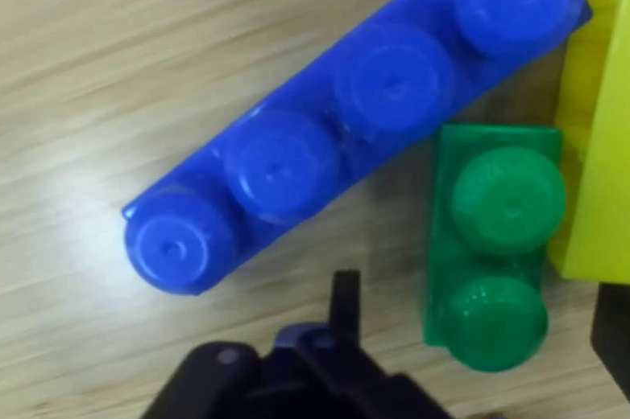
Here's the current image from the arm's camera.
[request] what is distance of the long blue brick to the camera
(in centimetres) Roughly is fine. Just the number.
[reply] 12
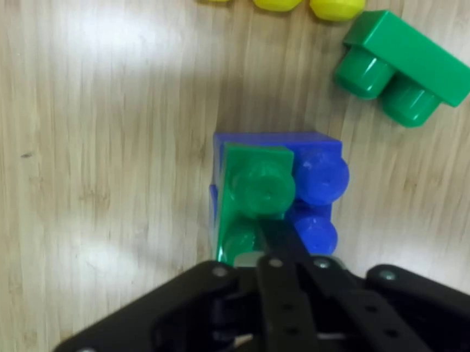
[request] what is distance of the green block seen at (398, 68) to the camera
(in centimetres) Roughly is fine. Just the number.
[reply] 21
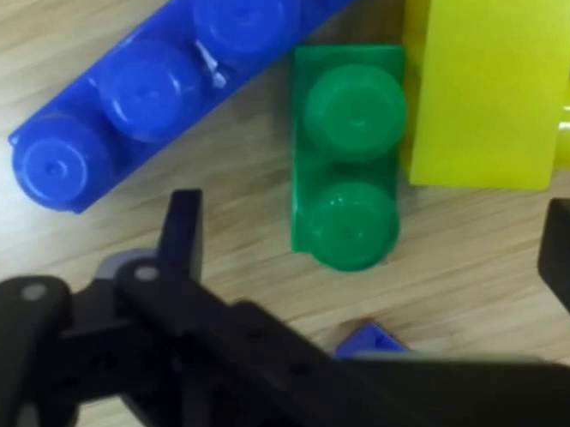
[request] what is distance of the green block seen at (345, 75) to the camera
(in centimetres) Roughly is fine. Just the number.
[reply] 16
